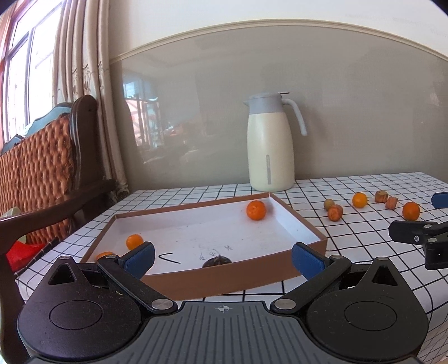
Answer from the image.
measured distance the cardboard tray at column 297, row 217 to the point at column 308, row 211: 12.4 centimetres
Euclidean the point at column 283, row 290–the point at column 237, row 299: 5.6 centimetres
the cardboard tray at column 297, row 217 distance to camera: 31.6 centimetres
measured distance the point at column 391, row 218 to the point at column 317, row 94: 45.6 centimetres
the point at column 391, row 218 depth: 32.3 centimetres
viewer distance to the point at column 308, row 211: 42.2 centimetres
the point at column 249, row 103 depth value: 53.6 centimetres
